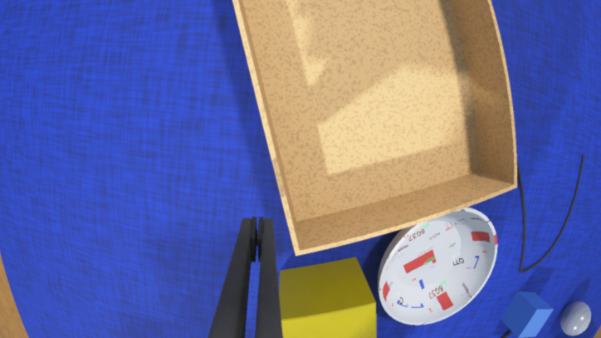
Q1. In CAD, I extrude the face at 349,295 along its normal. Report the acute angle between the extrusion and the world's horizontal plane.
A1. 0 degrees

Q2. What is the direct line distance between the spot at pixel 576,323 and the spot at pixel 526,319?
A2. 13.5 cm

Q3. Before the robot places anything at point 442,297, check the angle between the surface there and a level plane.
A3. 51 degrees

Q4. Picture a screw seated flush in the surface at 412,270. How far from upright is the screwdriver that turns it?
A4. 0 degrees

